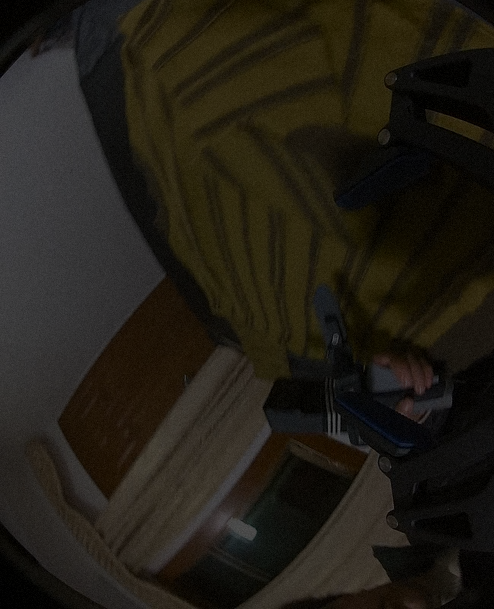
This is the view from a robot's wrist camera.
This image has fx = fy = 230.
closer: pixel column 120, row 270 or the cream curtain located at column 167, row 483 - The cream curtain located at column 167, row 483
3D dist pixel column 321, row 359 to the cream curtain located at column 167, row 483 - 128.8 centimetres
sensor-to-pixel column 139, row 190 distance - 33.1 centimetres
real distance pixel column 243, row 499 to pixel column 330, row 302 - 142.6 centimetres
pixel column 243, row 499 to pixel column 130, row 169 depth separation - 70.0 centimetres
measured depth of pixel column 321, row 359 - 44.2 centimetres
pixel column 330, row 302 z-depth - 20.2 centimetres
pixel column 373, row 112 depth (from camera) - 10.1 centimetres
